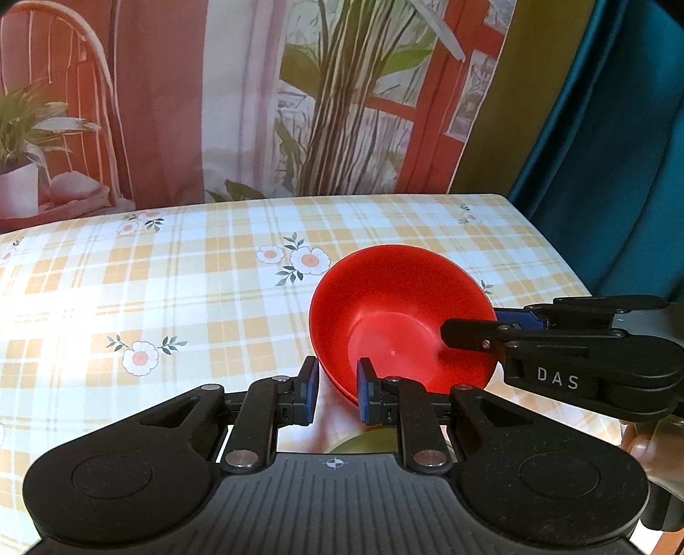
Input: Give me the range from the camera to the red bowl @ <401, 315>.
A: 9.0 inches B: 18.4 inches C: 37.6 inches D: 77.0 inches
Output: A: 9.0 inches
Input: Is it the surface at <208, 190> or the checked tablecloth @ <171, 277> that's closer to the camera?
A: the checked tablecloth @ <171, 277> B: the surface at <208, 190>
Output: A: the checked tablecloth @ <171, 277>
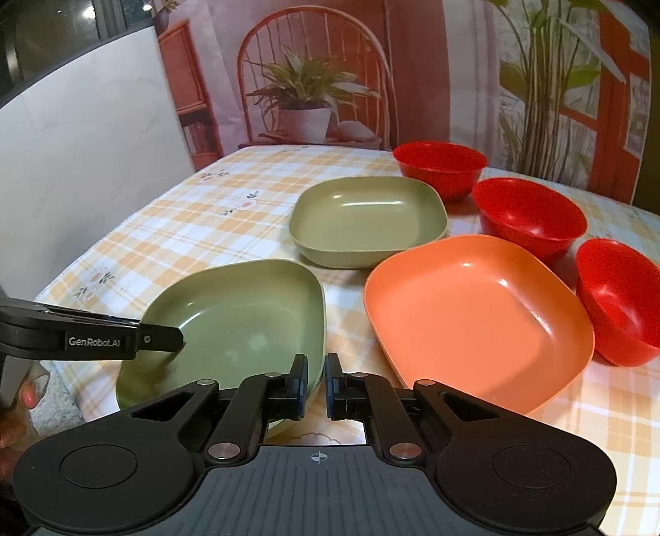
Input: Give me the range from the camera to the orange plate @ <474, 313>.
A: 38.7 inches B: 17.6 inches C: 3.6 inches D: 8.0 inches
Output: D: 8.0 inches
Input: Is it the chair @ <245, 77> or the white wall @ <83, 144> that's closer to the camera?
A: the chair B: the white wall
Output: A: the chair
